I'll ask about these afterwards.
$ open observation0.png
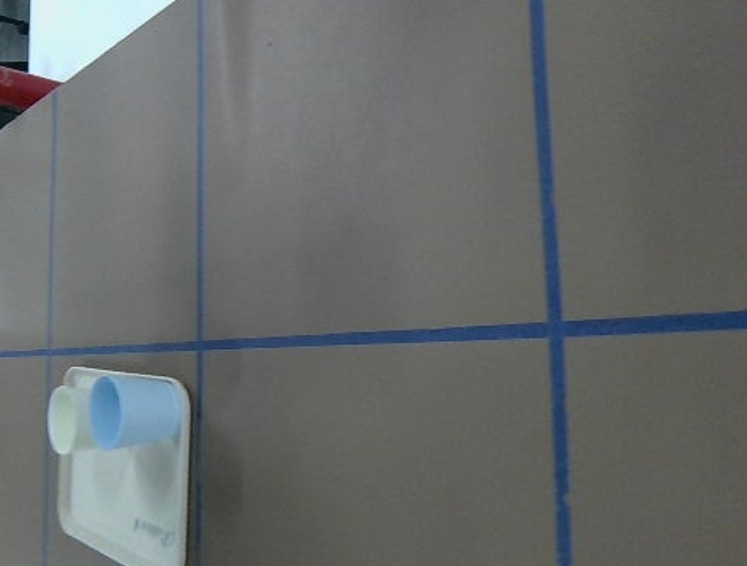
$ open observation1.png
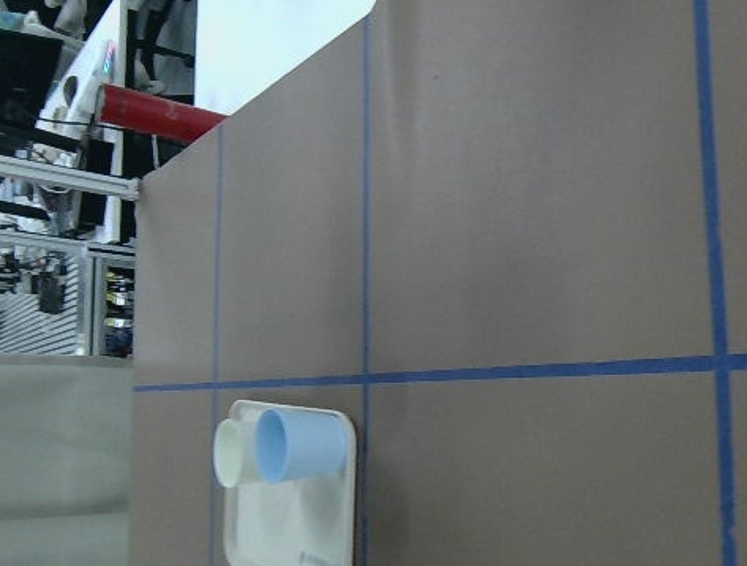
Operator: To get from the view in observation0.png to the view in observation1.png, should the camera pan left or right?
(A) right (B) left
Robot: B
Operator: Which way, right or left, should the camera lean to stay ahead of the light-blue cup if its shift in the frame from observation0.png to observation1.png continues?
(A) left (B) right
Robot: B
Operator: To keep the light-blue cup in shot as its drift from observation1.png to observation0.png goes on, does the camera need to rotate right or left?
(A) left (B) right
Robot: A
